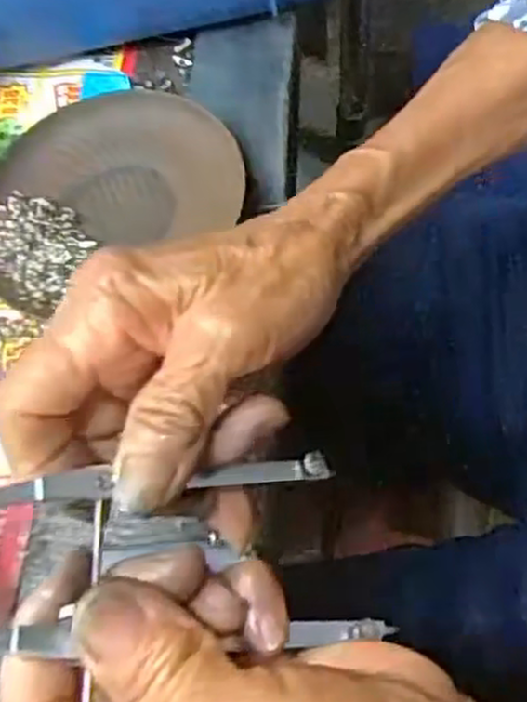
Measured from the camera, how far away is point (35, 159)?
1.140ft

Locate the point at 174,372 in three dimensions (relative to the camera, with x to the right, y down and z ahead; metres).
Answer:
(-0.024, 0.003, 0.216)

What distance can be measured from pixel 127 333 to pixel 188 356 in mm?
18

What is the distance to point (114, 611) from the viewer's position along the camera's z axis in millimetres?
193

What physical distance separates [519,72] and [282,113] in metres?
0.127

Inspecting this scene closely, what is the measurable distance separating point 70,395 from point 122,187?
15.5cm

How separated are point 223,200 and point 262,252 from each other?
10.9 cm

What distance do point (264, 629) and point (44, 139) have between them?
0.241m

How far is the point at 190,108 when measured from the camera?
33.8 cm

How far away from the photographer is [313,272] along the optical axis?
0.734ft

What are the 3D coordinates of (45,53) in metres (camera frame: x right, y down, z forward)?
(-0.115, -0.158, 0.383)

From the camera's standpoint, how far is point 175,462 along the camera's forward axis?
222 millimetres

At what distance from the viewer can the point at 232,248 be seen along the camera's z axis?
0.223 m

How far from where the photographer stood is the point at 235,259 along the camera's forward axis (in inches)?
8.64

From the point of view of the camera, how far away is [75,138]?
348mm

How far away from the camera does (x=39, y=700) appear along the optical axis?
0.194 m

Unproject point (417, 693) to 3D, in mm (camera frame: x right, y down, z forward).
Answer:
(36, 73, 180)
